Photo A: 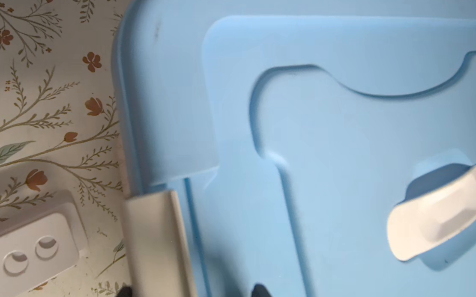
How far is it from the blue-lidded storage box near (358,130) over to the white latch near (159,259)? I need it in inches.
4.2
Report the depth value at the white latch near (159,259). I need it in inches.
3.3
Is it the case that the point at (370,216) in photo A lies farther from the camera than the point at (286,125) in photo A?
Yes.
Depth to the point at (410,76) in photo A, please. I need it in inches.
7.0
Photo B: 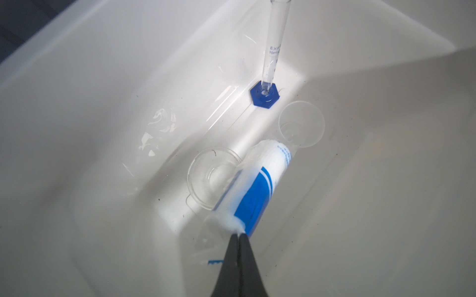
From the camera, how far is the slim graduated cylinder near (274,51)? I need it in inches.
6.7
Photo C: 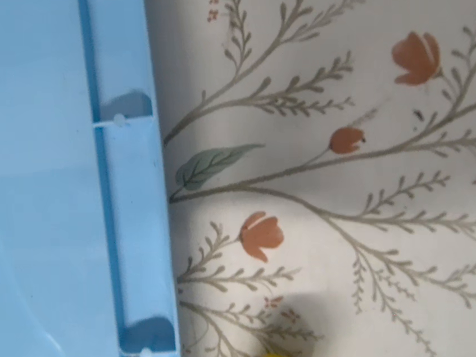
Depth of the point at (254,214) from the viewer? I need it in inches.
5.3
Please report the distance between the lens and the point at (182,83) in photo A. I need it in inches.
3.7
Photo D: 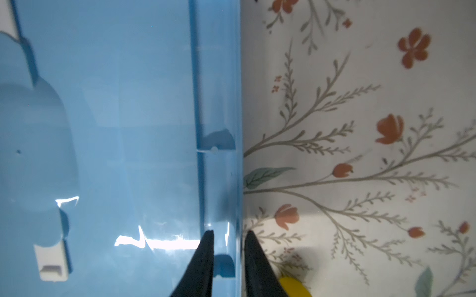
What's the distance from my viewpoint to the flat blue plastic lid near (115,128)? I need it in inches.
3.7
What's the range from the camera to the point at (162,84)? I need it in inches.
3.5
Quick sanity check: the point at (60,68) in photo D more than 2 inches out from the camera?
Yes.
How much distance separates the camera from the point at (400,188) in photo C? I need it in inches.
5.3
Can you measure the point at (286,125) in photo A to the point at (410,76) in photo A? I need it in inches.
3.9
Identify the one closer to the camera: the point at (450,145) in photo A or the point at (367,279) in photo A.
point at (367,279) in photo A
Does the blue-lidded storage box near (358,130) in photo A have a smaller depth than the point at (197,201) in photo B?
Yes.
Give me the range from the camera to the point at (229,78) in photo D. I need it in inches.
3.5
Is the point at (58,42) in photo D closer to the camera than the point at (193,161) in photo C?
Yes.
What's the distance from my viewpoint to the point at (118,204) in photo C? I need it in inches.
5.0
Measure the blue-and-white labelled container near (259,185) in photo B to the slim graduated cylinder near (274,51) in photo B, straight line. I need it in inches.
5.1
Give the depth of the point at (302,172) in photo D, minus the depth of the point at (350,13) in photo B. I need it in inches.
-2.3
